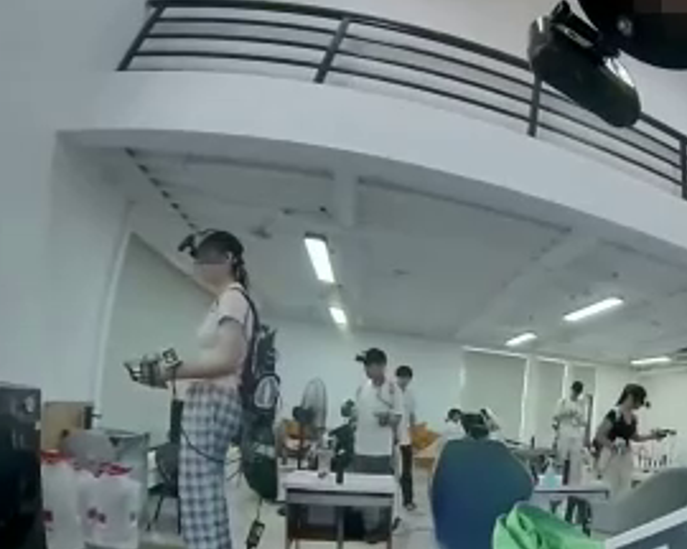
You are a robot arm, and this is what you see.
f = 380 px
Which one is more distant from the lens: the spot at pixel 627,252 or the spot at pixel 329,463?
the spot at pixel 627,252
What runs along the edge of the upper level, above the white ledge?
A dark metal railing
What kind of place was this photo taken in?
A large white indoor workroom
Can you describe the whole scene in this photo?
Several people are standing in a bright, white-walled room with an upper level overhead, and some of them wear caps or head-mounted gear. A person in checked trousers with a backpack stands at the left, holding out a hand with a device on it. Tables, chairs and a standing fan are spread around the room, and long lights shine from the ceiling.
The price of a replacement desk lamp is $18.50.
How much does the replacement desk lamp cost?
The replacement desk lamp costs $18.50.
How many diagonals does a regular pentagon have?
A regular pentagon has five diagonals.
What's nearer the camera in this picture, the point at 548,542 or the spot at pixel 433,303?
the point at 548,542
